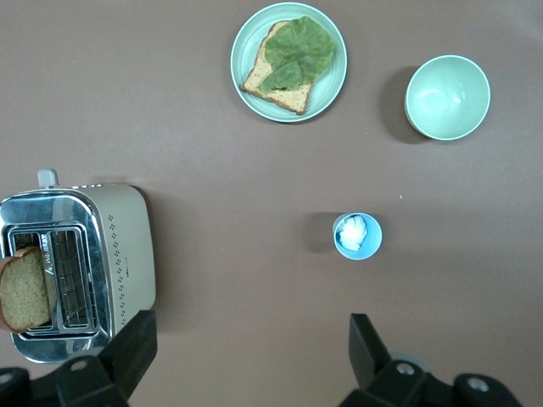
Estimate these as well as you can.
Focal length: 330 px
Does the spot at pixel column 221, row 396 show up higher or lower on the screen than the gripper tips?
In the image, the spot at pixel column 221, row 396 appears lower than the gripper tips.
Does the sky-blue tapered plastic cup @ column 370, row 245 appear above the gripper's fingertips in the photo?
Yes.
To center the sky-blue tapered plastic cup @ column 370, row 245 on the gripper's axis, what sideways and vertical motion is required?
The gripper should go 17.2 cm to the right and 3.7 cm down.
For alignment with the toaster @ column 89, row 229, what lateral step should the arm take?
Estimate: 24.1 cm to the left.
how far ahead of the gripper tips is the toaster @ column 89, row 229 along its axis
28.0 cm ahead.
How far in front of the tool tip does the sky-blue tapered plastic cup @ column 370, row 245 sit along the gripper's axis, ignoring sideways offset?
Close to 38.8 cm.
